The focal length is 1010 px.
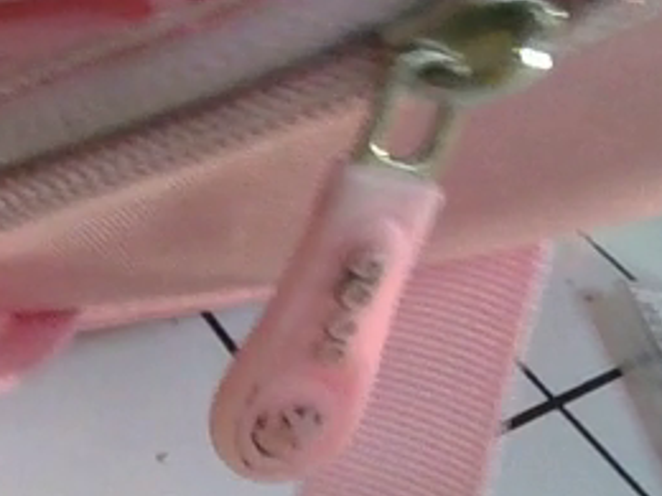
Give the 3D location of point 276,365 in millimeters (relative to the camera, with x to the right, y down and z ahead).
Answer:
(-5, 10, 86)

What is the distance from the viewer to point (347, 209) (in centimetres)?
8.5

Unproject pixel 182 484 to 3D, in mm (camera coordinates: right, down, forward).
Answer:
(-38, 59, 259)

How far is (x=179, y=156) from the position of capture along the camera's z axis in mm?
92

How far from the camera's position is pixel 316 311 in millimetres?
85

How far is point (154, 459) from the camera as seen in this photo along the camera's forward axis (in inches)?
10.25

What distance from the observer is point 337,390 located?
86 mm

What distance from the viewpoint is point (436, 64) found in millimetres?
84

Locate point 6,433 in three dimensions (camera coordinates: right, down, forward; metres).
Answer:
(-0.080, 0.045, 0.248)

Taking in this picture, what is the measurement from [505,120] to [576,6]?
0.02 m

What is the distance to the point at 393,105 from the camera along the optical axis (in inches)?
3.37

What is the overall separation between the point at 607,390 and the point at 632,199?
26.8cm

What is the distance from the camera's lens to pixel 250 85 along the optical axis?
0.288 feet

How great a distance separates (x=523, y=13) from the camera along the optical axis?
82mm

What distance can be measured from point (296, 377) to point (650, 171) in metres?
0.04
